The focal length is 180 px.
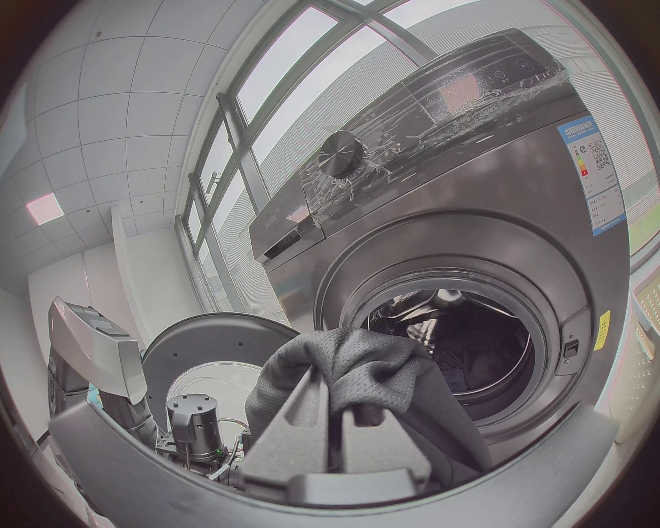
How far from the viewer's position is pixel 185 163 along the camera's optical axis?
6.544 feet

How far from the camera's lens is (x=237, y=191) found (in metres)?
1.704

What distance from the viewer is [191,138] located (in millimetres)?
1651

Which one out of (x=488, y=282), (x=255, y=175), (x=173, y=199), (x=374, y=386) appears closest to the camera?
(x=374, y=386)

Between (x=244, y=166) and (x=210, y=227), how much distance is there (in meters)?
1.505

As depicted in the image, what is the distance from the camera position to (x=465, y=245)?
161mm

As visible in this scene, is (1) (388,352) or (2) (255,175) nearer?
(1) (388,352)

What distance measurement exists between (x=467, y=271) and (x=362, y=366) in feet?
0.557

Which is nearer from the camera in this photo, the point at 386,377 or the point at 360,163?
the point at 386,377

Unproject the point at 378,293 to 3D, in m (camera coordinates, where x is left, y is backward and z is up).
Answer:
(-0.066, -0.238, -0.041)

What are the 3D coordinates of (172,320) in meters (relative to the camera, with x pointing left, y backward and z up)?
(2.902, -2.495, -1.042)

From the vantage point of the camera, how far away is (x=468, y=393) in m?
0.256

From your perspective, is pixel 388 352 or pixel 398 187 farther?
pixel 398 187

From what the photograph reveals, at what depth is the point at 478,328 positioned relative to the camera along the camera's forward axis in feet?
1.101

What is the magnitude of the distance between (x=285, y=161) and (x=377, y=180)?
1330 millimetres

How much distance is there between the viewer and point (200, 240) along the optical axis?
110.16 inches

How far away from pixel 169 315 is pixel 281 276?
3.695m

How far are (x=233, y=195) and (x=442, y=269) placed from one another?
2145mm

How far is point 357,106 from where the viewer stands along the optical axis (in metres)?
0.806

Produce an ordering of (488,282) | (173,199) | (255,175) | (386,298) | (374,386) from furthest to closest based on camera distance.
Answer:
1. (173,199)
2. (255,175)
3. (386,298)
4. (488,282)
5. (374,386)

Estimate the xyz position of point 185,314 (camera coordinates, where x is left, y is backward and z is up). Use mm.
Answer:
(2751, -2713, -965)

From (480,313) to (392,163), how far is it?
0.449 metres

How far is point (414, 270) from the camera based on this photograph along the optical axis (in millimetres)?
205
